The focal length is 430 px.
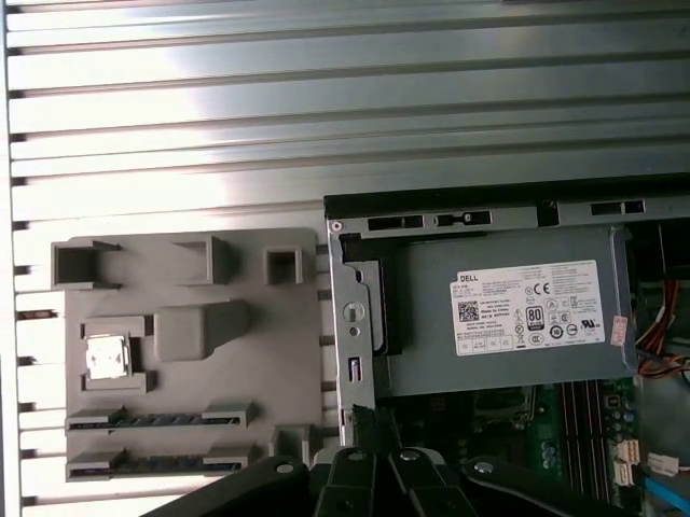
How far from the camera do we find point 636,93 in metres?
0.39

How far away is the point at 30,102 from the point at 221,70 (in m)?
0.17

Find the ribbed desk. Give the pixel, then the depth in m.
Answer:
(325, 108), 0.384 m

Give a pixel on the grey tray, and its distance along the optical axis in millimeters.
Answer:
(195, 324), 228 millimeters

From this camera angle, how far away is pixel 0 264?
0.37m

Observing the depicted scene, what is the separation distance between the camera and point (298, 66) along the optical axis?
0.39 metres

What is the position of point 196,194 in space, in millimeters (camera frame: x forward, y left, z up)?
(379, 132, 62)

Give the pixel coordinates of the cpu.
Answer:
[106, 357]

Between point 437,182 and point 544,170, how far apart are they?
3.91 inches

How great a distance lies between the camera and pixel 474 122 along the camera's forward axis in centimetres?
38.6

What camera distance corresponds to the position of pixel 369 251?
207 mm

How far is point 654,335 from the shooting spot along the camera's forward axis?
0.32 metres

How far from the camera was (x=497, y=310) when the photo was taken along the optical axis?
8.56 inches

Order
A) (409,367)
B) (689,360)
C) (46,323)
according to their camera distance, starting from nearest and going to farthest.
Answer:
1. (409,367)
2. (689,360)
3. (46,323)

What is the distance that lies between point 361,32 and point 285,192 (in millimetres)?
164

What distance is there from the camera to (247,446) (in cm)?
36.0

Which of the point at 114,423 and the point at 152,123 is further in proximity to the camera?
the point at 152,123

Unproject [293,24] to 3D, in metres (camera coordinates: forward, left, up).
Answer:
(0.388, 0.047, 0.220)

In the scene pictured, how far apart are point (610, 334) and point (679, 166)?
0.27 meters

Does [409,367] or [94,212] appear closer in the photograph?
[409,367]
